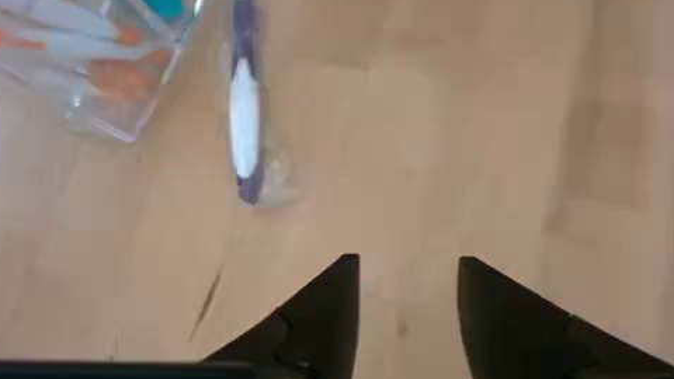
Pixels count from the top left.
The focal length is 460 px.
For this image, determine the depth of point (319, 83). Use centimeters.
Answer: Depth: 23.0cm.
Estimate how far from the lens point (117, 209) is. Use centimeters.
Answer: Looks like 23.7cm.
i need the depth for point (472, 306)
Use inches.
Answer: Estimated at 3.6in.
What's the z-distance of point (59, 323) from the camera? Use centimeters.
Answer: 22.7cm, roughly.
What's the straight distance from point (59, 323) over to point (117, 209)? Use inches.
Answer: Roughly 2.4in in a straight line.
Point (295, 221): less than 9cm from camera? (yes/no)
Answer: no
